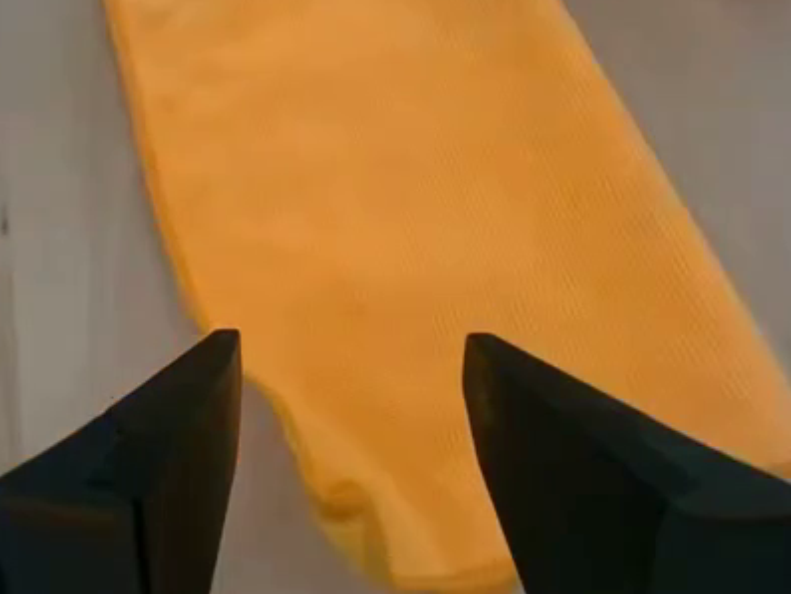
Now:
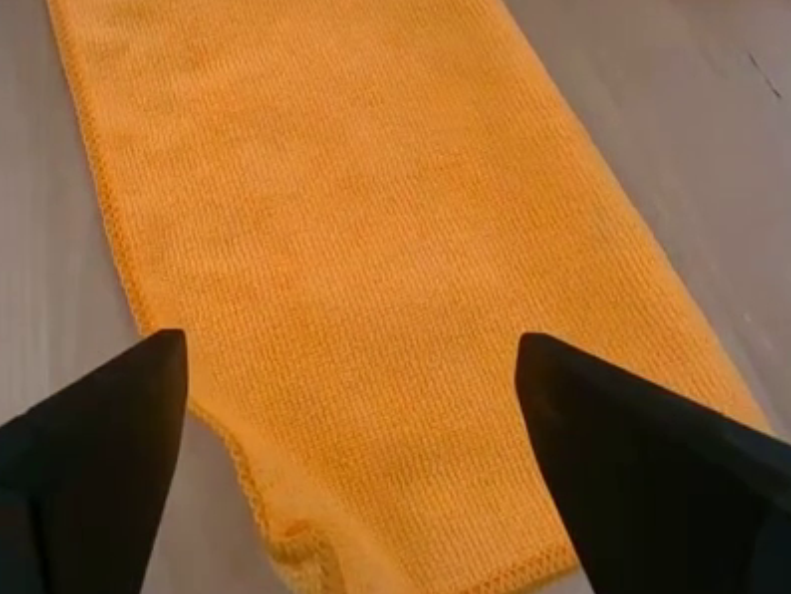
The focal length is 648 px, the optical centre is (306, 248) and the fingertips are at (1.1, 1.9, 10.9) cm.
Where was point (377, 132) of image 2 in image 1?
[420, 111]
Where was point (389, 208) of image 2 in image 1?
[429, 185]
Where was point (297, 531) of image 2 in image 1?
[342, 490]
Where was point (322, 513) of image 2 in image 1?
[363, 475]
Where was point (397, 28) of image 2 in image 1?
[443, 9]
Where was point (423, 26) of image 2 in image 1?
[469, 8]
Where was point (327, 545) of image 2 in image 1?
[369, 504]
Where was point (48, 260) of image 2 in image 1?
[89, 217]
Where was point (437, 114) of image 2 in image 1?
[480, 96]
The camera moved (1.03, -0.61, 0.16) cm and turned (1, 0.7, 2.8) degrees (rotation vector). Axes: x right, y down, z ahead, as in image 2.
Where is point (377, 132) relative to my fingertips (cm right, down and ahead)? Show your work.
Match in image 1: (420, 111)
Lens distortion: small
With the camera's turn undone = (420, 111) rotated by (-1, -0.7, -2.8) degrees = (405, 118)
Shift in x = 405 − 377 = 28 px
Pixels from centre = 405 − 306 = 99 px
Depth = (focal length × move right − pixels from centre × move ahead) / shift = (648 × 1.03 − 99 × 0.16) / 28 = (667.44 − 15.84) / 28 = 651.6 / 28 = 23.3 cm
Right of the camera = (x − centre x) × depth / focal length = (377 − 306) × 23.3 / 648 = 2.6 cm
Down from the camera = (y − centre y) × depth / focal length = (132 − 248) × 23.3 / 648 = -4.2 cm
Offset = (right, down, depth) − fingertips = (2.6, -4.2, 23.3) − (1.1, 1.9, 10.9) = (1.5, -6.1, 12.4) cm
Between the fingers? no
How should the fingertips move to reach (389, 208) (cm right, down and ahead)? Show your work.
Match in image 1: (429, 185)
Lens distortion: small
With the camera's turn undone = (429, 185) rotated by (-1, -0.7, -2.8) degrees = (418, 191)
Shift in x = 418 − 389 = 29 px
Pixels from centre = 418 − 306 = 112 px
Depth = (focal length × move right − pixels from centre × move ahead) / shift = (648 × 1.03 − 112 × 0.16) / 29 = (667.44 − 17.92) / 29 = 649.52 / 29 = 22.4 cm
Right of the camera = (x − centre x) × depth / focal length = (389 − 306) × 22.4 / 648 = 2.9 cm
Down from the camera = (y − centre y) × depth / focal length = (208 − 248) × 22.4 / 648 = -1.4 cm
Offset = (right, down, depth) − fingertips = (2.9, -1.4, 22.4) − (1.1, 1.9, 10.9) = (1.8, -3.3, 11.5) cm
Between the fingers? no
